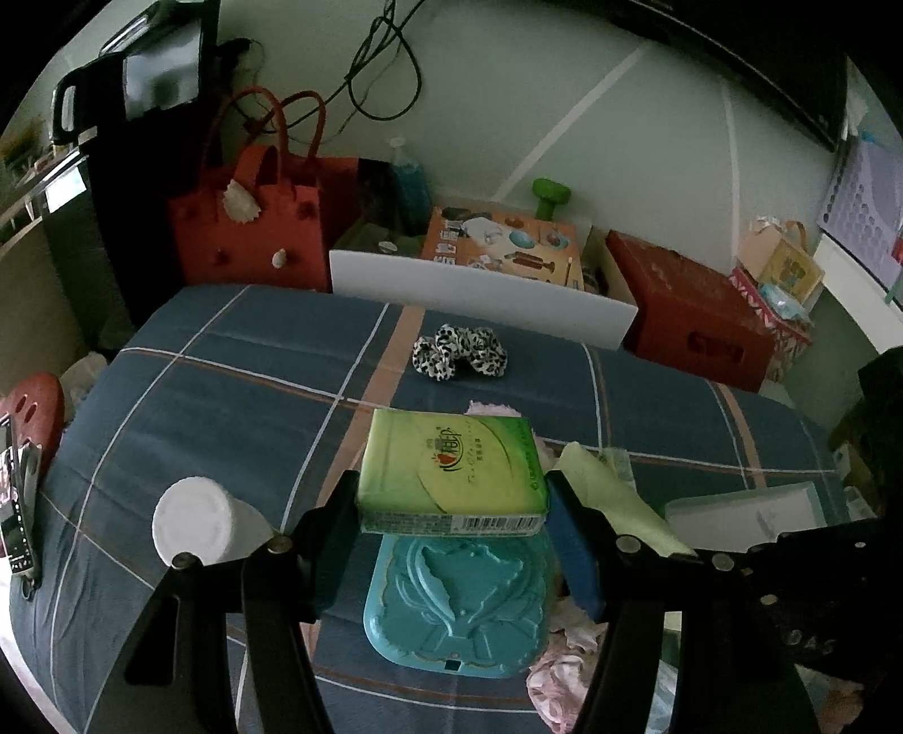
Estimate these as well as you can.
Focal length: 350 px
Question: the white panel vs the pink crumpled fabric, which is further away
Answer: the white panel

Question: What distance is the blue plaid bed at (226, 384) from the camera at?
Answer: about 28.0 cm

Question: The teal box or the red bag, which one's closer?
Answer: the teal box

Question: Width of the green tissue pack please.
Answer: about 6.2 cm

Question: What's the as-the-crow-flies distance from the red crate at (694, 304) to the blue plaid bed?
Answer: about 62.7 cm

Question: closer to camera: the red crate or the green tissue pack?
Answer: the green tissue pack

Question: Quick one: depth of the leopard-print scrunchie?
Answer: about 30.4 cm

